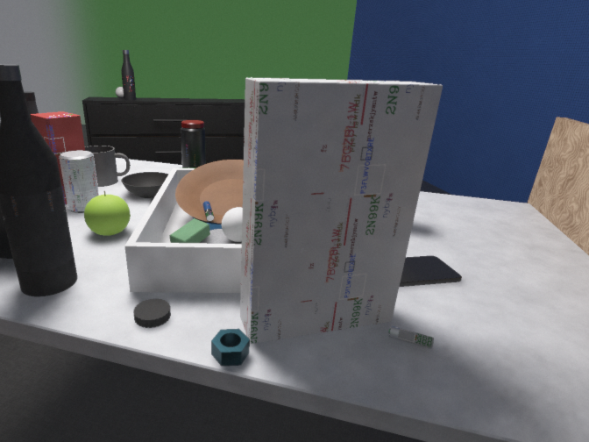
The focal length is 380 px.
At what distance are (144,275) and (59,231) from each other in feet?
0.425

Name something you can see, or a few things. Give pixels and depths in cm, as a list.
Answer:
- bottle (30, 193): 44.4 cm
- can (79, 179): 73.8 cm
- battery (411, 337): 48.1 cm
- bowl (145, 181): 93.3 cm

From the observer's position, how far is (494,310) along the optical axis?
57.4cm

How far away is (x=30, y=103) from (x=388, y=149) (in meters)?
0.799

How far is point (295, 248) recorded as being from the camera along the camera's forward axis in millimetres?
423

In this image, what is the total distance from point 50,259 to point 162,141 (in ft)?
5.030

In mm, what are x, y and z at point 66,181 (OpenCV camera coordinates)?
(-474, -81, 740)

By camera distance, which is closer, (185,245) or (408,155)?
(408,155)

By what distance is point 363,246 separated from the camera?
1.496 ft

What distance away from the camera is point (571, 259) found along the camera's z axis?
2.468 ft

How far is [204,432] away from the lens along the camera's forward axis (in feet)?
3.634

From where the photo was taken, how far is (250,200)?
0.403m

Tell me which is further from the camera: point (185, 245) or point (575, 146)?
point (575, 146)

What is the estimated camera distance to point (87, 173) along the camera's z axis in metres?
0.745

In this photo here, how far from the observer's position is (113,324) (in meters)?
0.461

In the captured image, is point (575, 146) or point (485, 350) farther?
point (575, 146)

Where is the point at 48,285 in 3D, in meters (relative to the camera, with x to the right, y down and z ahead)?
(-0.344, 0.090, 0.496)

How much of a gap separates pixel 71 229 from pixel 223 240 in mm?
325
